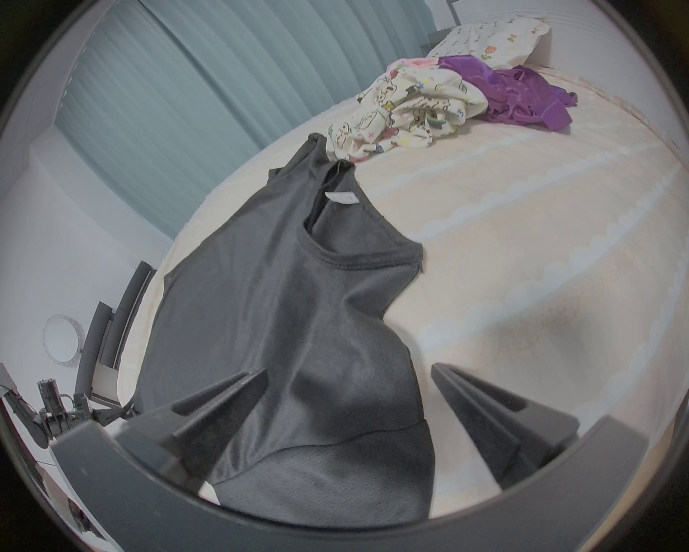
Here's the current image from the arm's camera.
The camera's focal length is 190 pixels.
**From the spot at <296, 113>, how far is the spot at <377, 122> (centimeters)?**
Around 138.9 cm, point to point.

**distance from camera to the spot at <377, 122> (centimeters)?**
Looks like 20.5 cm.

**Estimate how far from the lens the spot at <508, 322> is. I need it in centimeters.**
It's 8.1 cm away.

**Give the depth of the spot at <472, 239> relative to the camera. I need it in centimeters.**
About 11.5 cm.

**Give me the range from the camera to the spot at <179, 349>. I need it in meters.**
I'd say 0.215 m.

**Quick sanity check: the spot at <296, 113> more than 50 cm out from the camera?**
yes

